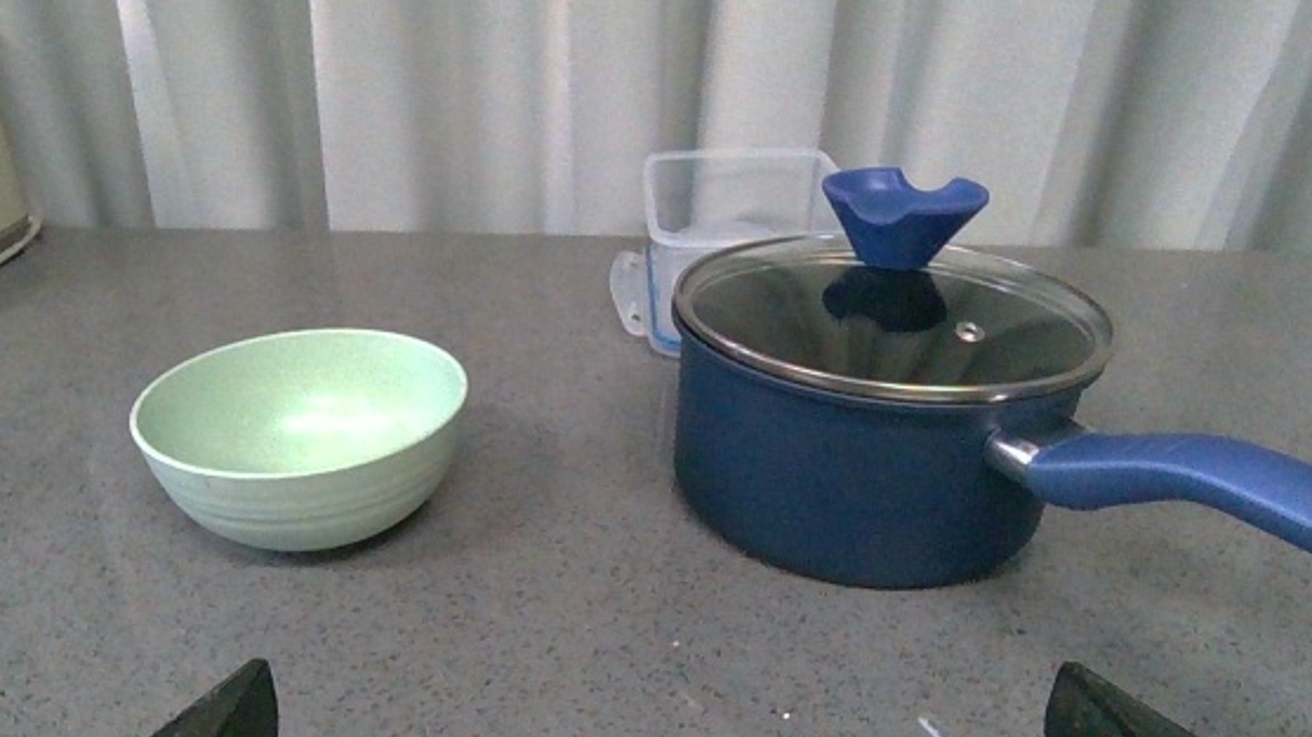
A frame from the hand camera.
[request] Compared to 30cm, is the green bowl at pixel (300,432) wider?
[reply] no
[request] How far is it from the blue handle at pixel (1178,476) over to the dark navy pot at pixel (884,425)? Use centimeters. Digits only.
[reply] 8.8
